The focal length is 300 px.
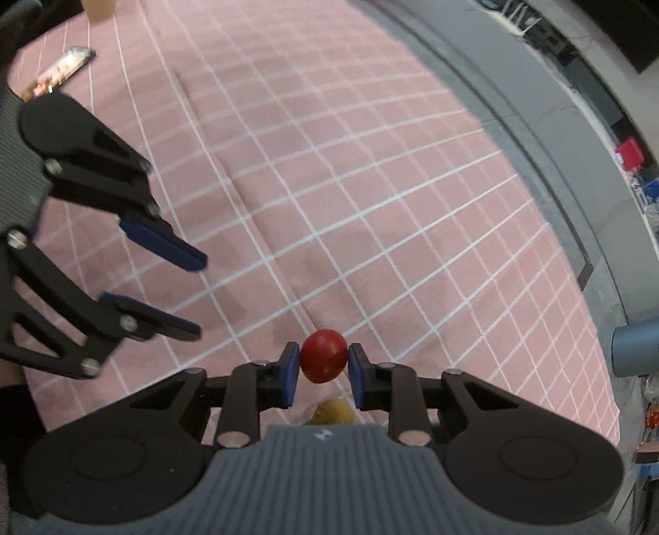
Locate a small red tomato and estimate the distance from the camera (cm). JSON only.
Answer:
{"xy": [324, 361], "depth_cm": 14.4}

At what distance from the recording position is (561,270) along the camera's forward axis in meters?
0.317

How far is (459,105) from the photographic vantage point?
1.170ft

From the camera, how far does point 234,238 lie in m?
0.229

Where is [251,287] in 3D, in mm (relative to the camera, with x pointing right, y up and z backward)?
(-54, -8, -222)

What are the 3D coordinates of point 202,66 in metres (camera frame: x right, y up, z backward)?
(-0.141, 0.243, -0.273)

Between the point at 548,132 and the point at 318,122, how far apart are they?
4.636 ft

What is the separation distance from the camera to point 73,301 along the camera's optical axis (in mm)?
90

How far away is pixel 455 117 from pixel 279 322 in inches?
13.47

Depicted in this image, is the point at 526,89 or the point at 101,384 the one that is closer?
the point at 101,384

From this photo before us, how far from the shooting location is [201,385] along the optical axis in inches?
3.39

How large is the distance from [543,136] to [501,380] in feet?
4.723

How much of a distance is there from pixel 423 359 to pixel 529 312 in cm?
15.3

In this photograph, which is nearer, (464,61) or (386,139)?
(386,139)

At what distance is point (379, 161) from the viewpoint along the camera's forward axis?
28.6 centimetres

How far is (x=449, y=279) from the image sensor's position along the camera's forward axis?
0.874 ft

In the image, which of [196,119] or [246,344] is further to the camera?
[196,119]

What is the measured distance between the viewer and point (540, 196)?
100.6 cm
